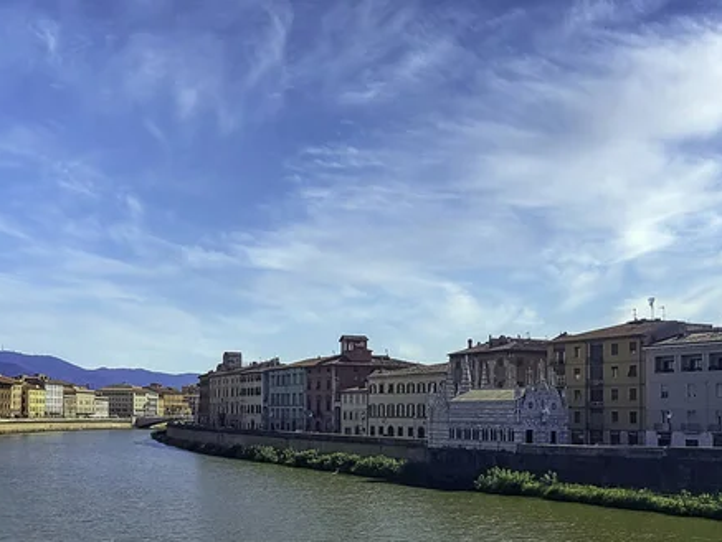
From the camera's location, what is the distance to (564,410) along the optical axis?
71.0 m

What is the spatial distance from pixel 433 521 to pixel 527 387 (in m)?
20.0

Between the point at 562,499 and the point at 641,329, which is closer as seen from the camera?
the point at 562,499

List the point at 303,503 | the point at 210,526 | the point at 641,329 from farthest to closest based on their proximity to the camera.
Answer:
the point at 641,329
the point at 303,503
the point at 210,526

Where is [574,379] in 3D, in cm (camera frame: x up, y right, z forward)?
(-782, 1541, 7795)

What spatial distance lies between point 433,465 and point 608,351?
1460 cm

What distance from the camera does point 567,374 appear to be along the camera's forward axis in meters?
78.7

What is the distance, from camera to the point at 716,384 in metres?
66.2

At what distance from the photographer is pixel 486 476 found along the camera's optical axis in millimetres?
67040

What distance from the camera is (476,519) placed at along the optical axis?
53.3 meters

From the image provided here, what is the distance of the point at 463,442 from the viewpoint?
7411 cm

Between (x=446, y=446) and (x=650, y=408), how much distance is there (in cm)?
1407

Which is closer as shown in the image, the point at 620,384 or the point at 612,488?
the point at 612,488

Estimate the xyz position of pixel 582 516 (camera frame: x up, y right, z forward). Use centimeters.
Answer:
(-1224, 1104, 5378)

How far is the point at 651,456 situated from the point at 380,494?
1677 cm

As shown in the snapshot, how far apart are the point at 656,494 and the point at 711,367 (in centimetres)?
1353

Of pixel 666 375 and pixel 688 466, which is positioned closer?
pixel 688 466

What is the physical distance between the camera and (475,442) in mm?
72729

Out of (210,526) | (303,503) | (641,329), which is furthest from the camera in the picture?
(641,329)

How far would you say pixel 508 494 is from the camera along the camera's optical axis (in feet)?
210

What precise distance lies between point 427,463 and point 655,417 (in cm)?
1564

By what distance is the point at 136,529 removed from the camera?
168 feet

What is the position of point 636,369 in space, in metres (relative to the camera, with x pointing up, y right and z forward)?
(-6.63, 18.62, 72.73)
